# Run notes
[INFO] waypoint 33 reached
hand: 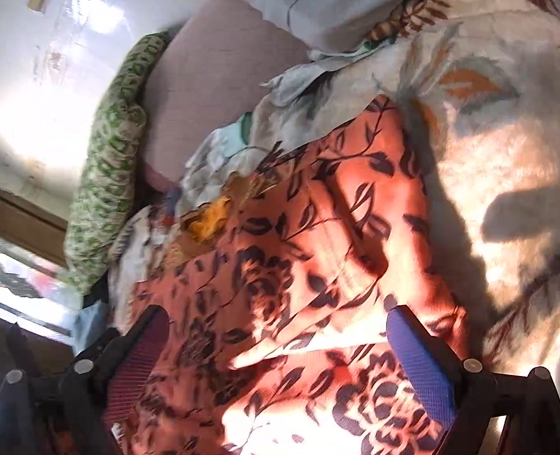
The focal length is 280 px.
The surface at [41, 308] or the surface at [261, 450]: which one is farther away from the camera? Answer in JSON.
{"answer": "surface at [41, 308]"}

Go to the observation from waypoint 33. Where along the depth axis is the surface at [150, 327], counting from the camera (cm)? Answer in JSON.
{"answer_cm": 9}

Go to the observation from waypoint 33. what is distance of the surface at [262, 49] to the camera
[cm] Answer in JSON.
{"answer_cm": 34}

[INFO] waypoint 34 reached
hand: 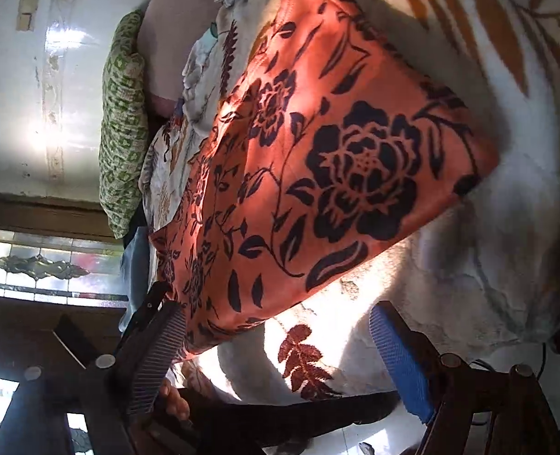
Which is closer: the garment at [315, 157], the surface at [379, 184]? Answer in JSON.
{"answer": "surface at [379, 184]"}

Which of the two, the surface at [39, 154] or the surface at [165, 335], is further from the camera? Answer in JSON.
{"answer": "surface at [39, 154]"}

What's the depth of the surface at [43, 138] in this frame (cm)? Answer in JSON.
{"answer_cm": 93}

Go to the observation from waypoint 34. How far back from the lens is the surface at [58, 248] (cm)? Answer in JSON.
{"answer_cm": 112}

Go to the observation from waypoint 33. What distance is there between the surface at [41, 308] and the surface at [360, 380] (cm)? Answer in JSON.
{"answer_cm": 138}

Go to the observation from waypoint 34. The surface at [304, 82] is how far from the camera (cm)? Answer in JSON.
{"answer_cm": 17}

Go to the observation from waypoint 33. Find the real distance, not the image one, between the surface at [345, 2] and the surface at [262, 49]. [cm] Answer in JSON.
{"answer_cm": 18}

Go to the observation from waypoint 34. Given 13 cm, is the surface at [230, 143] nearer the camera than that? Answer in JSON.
{"answer": false}

